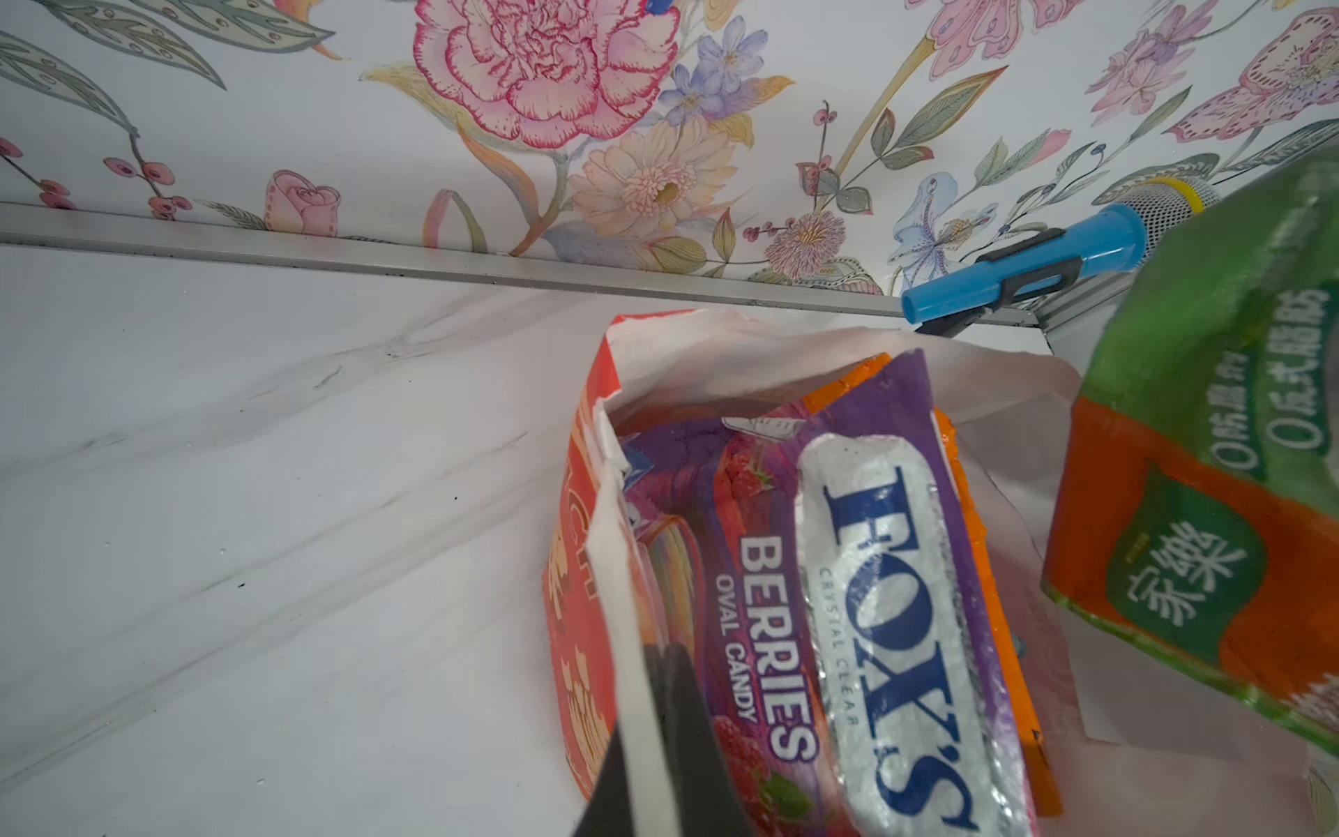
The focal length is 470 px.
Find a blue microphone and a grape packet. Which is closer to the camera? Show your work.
Blue microphone: at (1039, 266), depth ≈ 28.9 cm
Grape packet: at (806, 568), depth ≈ 11.9 cm
Depths: 11.9 < 28.9
Answer: grape packet
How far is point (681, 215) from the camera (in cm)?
43.5
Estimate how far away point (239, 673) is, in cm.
25.3
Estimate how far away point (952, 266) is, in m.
0.60
